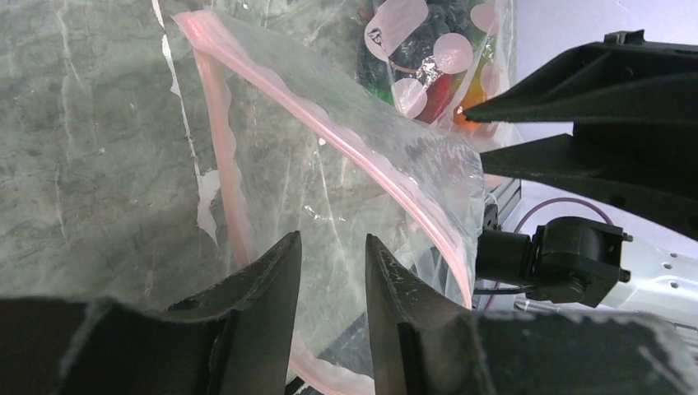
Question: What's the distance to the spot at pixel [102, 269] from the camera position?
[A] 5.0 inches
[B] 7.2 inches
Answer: [A]

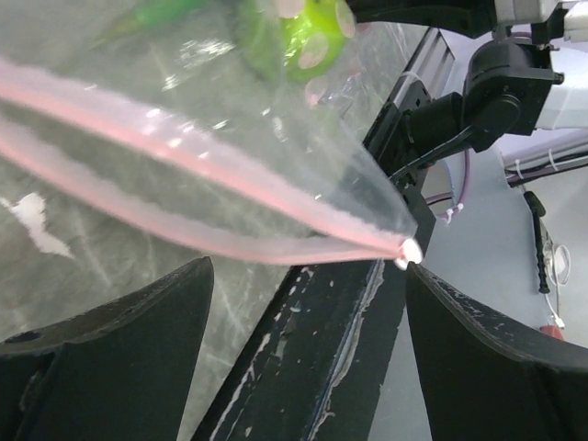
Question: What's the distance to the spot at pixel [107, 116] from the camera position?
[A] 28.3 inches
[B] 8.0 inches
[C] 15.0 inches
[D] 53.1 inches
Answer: [B]

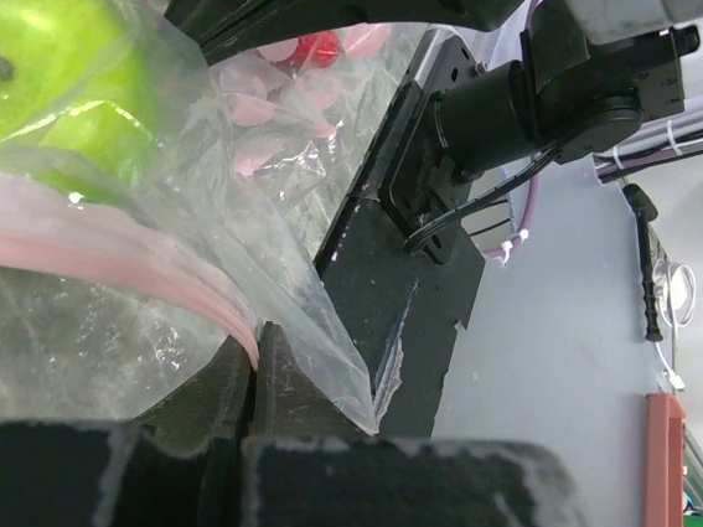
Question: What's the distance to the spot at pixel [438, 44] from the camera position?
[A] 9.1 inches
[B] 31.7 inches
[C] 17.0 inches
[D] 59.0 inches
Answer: [C]

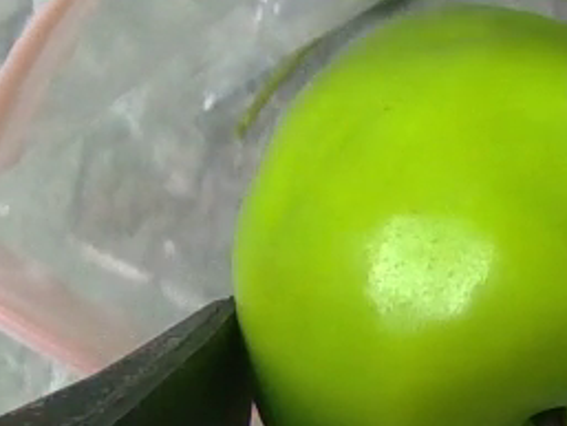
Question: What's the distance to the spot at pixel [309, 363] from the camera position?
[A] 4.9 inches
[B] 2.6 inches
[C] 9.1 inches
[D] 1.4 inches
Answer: [A]

